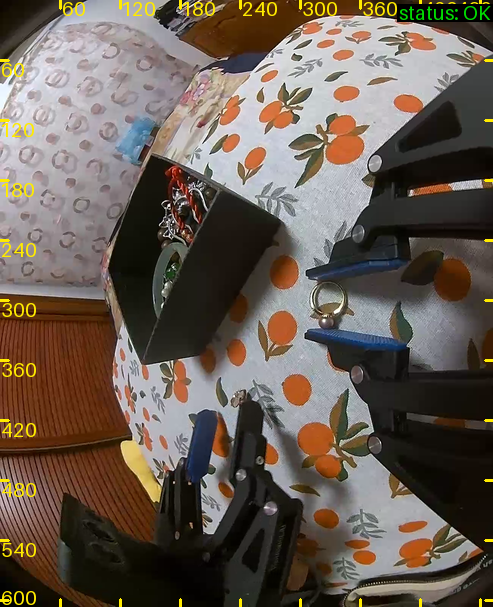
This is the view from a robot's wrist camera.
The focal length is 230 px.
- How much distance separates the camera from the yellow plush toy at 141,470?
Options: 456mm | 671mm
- 456mm
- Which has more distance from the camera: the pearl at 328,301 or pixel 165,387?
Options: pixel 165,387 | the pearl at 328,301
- pixel 165,387
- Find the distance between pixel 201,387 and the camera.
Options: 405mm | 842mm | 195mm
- 195mm
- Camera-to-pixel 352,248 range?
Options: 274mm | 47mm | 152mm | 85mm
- 85mm
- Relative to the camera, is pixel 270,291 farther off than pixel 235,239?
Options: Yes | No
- Yes
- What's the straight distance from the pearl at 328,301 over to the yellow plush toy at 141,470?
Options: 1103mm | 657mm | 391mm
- 657mm
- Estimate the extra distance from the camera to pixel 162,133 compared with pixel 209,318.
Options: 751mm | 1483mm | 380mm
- 751mm
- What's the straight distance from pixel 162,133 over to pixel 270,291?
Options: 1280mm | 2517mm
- 1280mm
